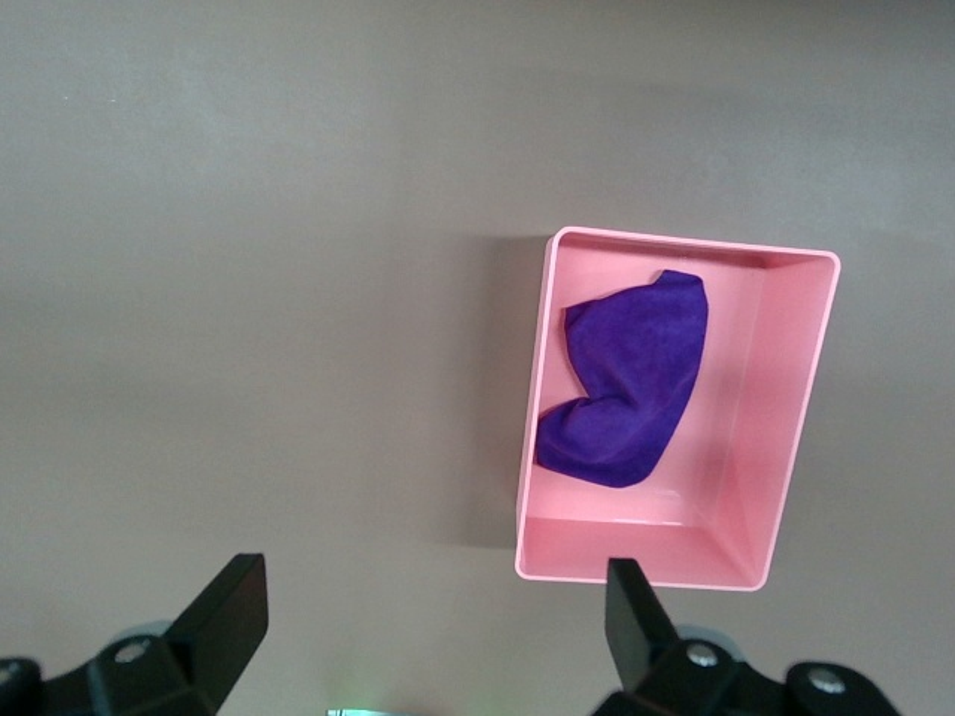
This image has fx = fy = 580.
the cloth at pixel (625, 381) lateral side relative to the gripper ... right
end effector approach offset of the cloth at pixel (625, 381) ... 38.2 cm
